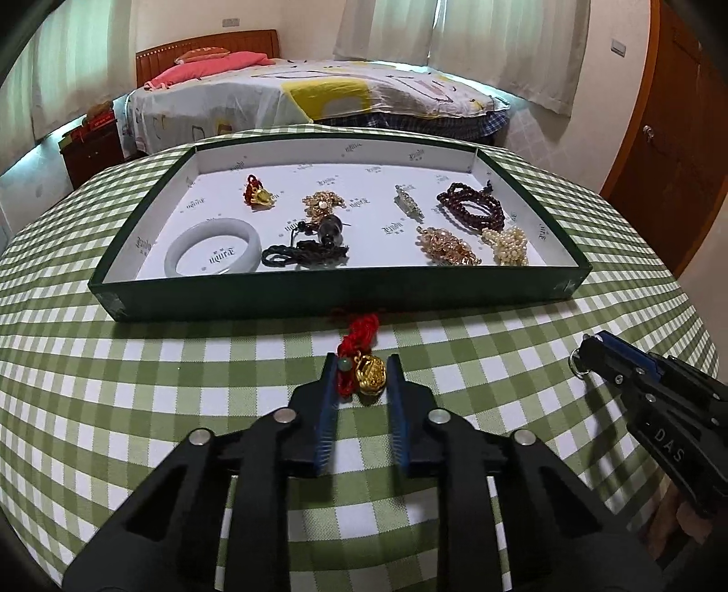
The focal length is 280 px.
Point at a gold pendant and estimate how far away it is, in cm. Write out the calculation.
Pixel: (364, 364)
Opposite edges: (370, 354), (370, 396)
Span in the image = 396 - 354 = 42 px
Actual span ≈ 1.9 cm
Depth = focal length · actual span / span in the image = 280 · 1.9 / 42 = 12.7 cm
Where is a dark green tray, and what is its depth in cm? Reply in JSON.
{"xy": [319, 297], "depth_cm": 13.5}
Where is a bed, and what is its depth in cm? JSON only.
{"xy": [319, 94], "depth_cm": 42.9}
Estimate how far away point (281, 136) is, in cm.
25.1
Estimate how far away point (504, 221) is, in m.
0.240
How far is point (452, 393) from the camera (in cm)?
12.6
